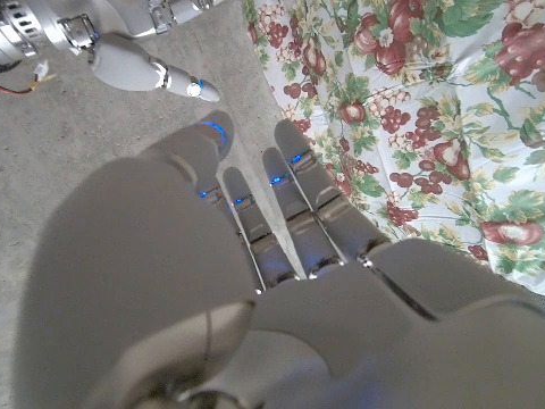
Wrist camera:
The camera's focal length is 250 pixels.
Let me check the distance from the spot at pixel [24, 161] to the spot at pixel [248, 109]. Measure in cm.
About 54.9 centimetres, straight-line.
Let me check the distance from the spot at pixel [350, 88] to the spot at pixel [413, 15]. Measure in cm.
About 17.7 centimetres, straight-line.
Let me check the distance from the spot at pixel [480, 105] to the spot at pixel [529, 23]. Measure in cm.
About 10.8 centimetres, straight-line.
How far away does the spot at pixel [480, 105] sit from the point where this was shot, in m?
I'd estimate 0.460 metres.
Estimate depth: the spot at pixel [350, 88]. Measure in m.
Close to 0.638 metres.
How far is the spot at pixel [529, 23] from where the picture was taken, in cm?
About 38.3 centimetres.
